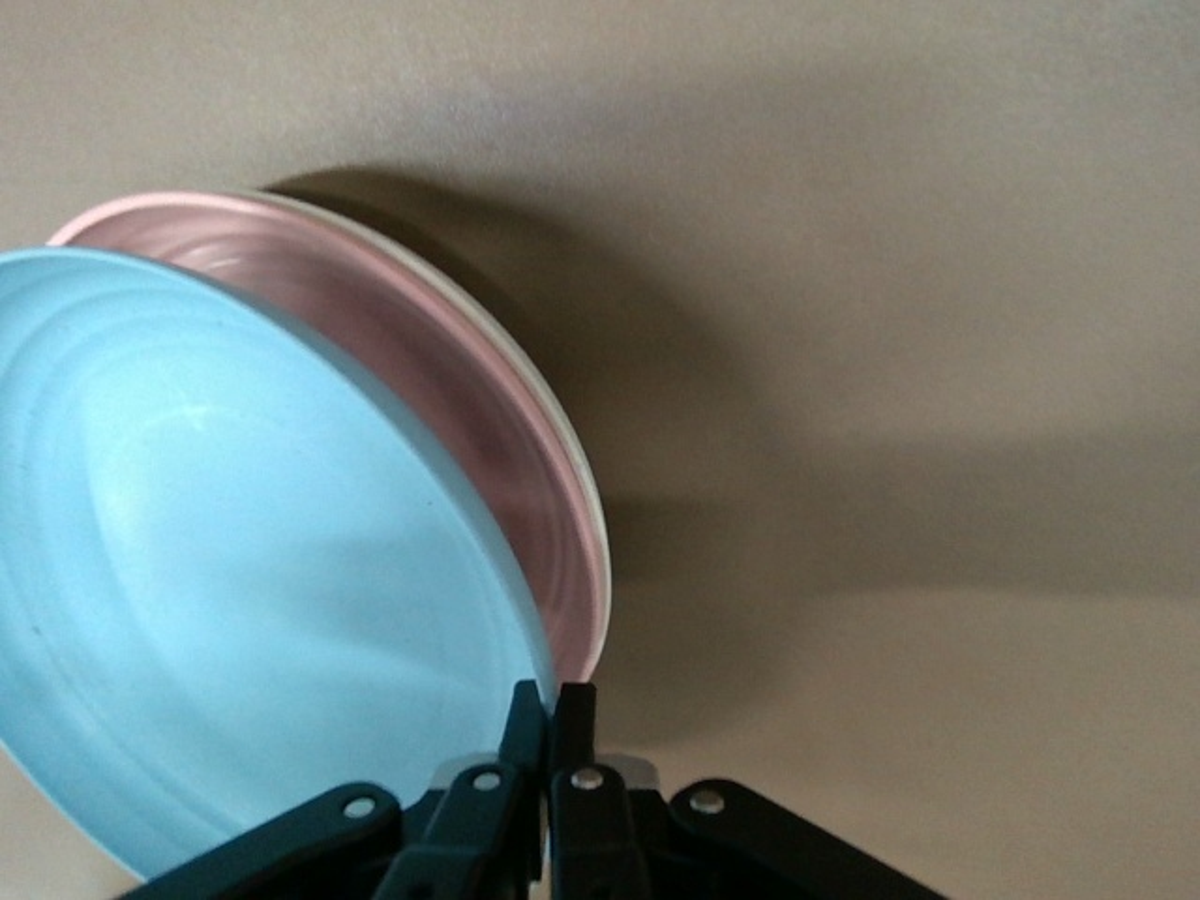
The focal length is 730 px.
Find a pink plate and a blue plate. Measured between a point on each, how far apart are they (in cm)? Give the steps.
Pink plate: pixel (302, 257), depth ≈ 17.9 cm
Blue plate: pixel (265, 595), depth ≈ 19.4 cm
Offset in the image plane ≈ 8.8 cm
Depth offset = 19.4 - 17.9 = 1.5 cm
Distance = √(offset in the image plane² + depth offset²) = √(8.8² + 1.5²) = 8.9 cm
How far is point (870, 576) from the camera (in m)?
0.197
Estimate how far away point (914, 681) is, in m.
0.209
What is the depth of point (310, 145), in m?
0.186
